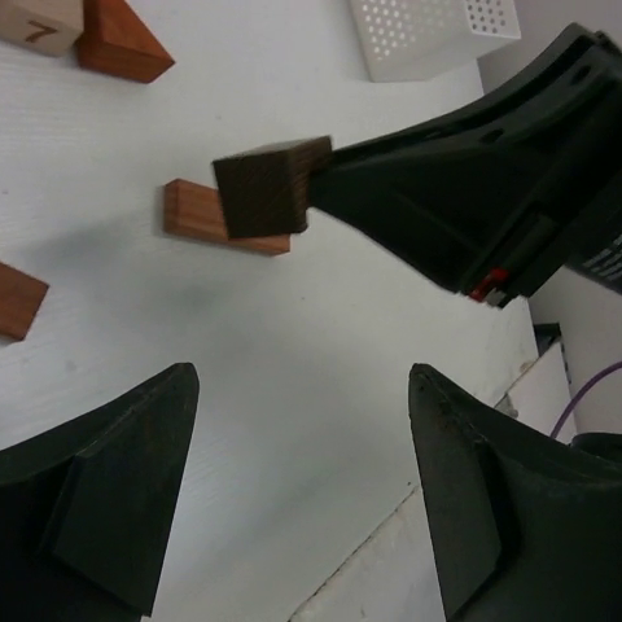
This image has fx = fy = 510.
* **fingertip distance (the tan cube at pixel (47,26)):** 209 millimeters
